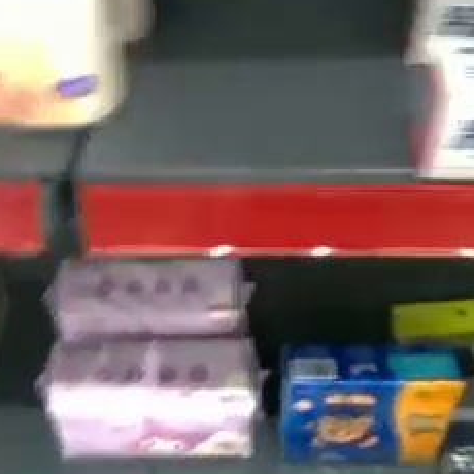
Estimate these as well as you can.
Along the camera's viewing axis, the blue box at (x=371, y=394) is 60.8 centimeters out.
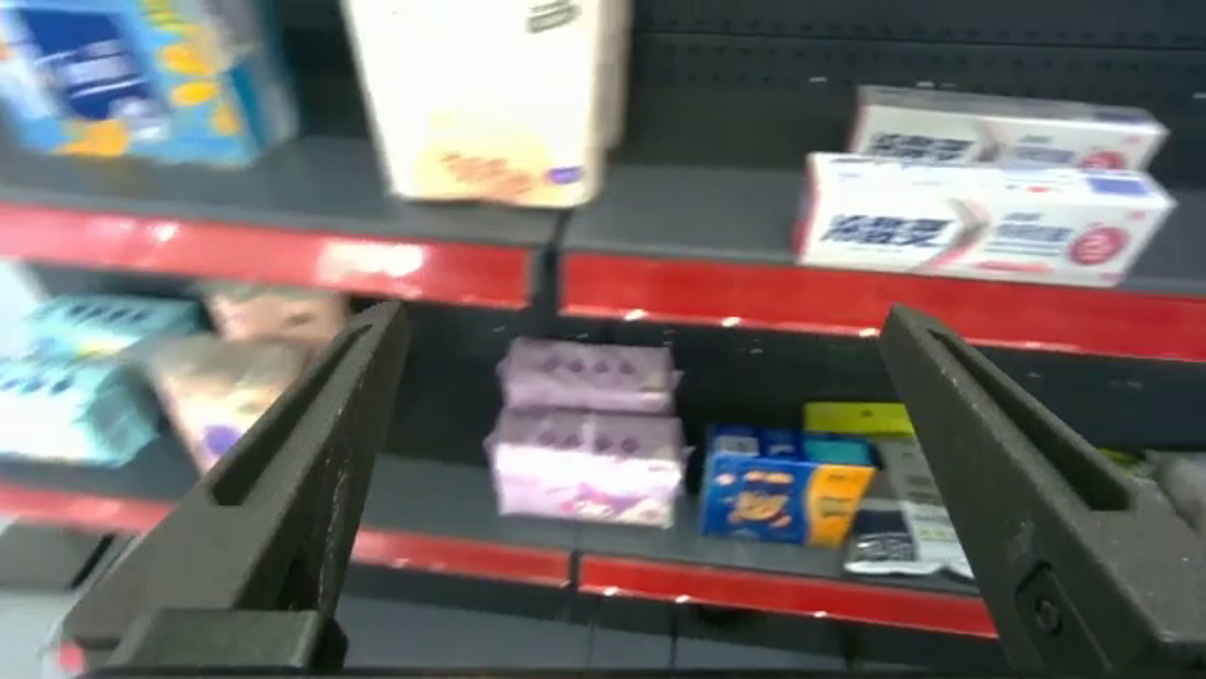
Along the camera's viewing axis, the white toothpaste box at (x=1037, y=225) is 36.2 centimeters out.
